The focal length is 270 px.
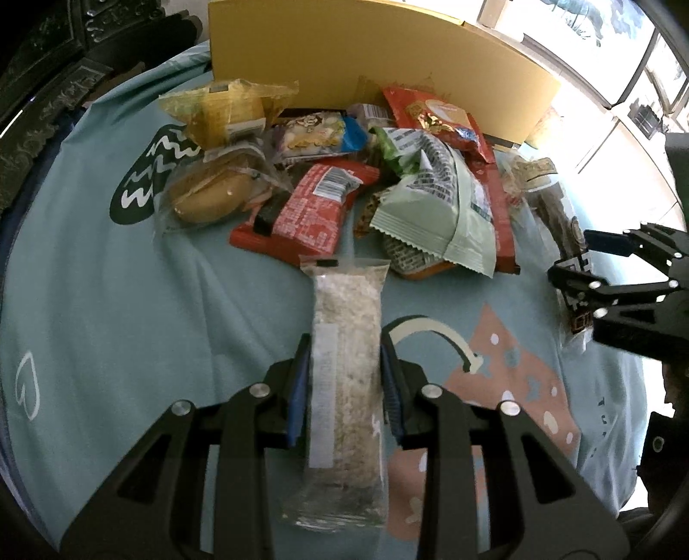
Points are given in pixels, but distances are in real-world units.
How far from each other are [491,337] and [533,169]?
0.461 feet

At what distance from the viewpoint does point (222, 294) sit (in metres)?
0.131

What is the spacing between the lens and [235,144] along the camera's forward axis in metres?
0.139

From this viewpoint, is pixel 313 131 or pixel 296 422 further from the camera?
pixel 313 131

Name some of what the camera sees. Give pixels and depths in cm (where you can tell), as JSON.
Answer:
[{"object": "pale green pouch", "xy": [434, 206], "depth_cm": 12.3}, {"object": "yellow cake", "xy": [224, 112], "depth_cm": 11.8}, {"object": "yellow box", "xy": [366, 51], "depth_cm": 14.4}, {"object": "long clear-wrapped pale grain bar", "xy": [344, 302]}, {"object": "wrapped bun", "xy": [210, 194], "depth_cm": 12.8}, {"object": "light blue cloth", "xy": [107, 302]}]

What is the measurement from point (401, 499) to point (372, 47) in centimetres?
28.4

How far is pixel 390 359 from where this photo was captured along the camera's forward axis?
98 mm

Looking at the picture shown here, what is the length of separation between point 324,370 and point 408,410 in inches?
1.63

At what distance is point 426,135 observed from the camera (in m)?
0.138

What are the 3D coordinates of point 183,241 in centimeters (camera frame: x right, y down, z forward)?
(-10.0, -2.0, 14.3)

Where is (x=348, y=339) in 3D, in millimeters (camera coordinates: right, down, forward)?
(2, 27, 109)

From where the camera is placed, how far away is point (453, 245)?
0.129 m

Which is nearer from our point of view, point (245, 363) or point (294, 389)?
point (294, 389)

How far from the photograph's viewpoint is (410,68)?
158 mm

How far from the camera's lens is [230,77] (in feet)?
0.488

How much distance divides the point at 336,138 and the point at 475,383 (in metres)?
0.178

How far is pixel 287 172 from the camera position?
0.148 m

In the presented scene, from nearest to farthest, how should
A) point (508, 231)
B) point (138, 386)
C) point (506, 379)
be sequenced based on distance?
point (138, 386), point (506, 379), point (508, 231)
